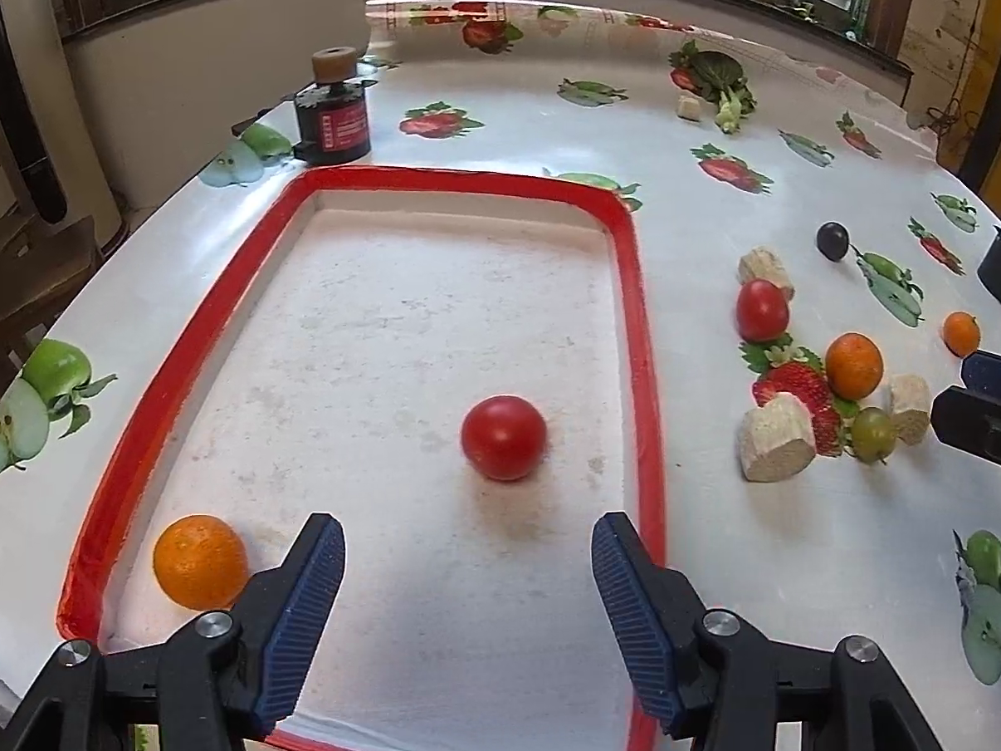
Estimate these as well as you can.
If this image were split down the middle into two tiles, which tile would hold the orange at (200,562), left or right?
left

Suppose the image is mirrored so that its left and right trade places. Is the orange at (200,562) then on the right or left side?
right

